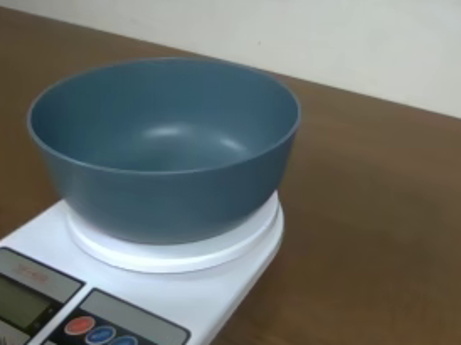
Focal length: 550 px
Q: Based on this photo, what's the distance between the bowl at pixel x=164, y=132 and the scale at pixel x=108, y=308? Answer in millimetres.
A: 158
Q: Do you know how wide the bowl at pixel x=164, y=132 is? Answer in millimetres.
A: 135
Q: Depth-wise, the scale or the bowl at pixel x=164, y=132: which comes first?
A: scale
